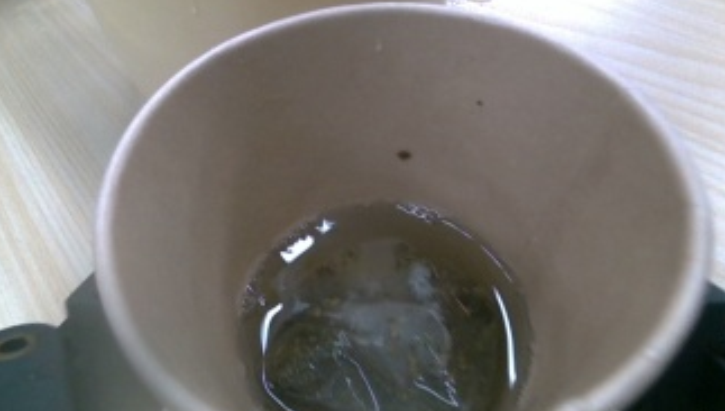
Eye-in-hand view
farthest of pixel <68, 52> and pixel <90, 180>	Pixel <68, 52>.
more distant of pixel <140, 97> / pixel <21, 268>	Pixel <140, 97>.
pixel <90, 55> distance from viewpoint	8.9 inches.
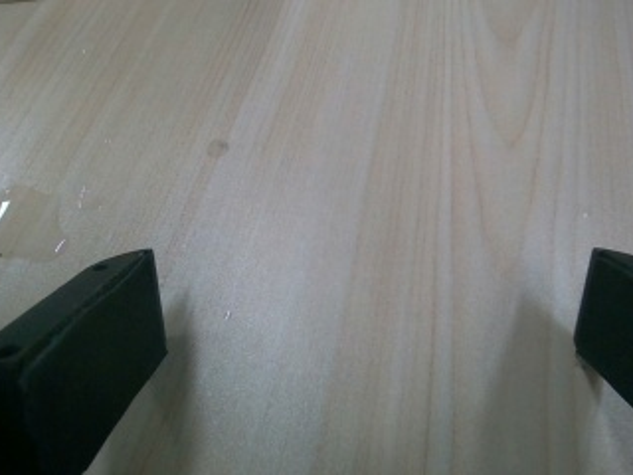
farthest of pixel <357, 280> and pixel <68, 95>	Pixel <68, 95>.
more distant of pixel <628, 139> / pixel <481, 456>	Pixel <628, 139>.
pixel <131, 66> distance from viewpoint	5.4 inches.
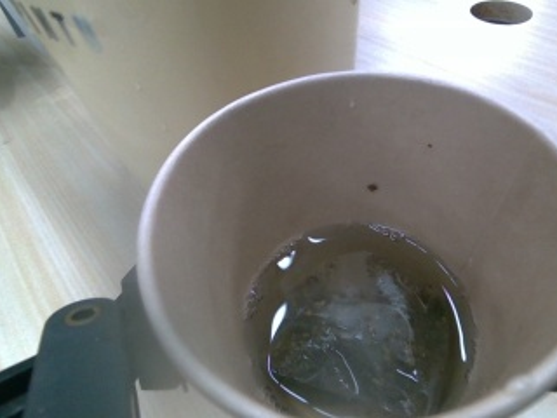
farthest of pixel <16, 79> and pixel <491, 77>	Pixel <16, 79>.
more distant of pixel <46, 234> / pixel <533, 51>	Pixel <533, 51>.
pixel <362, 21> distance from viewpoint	12.6 inches.
